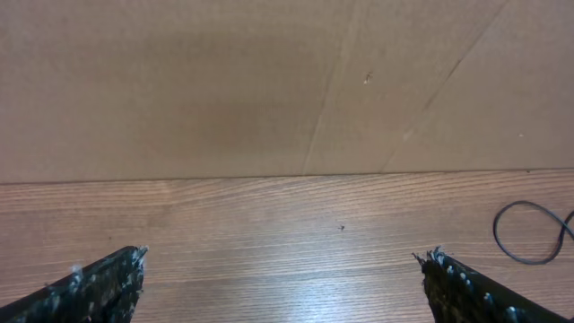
What distance is point <249, 160> from the camera at?
1) 266mm 2) 467mm
2)
Give the depth of point <343, 185> relative to the camera.
1) 762mm 2) 519mm
2)
How far is point <249, 160> from point <245, 124>?
1) 91mm 2) 44mm 3) 387mm 4) 188mm
1)
Which of point <295, 220> or point <95, 118> is the shorter distance from the camera?
1) point <295, 220> 2) point <95, 118>
2)
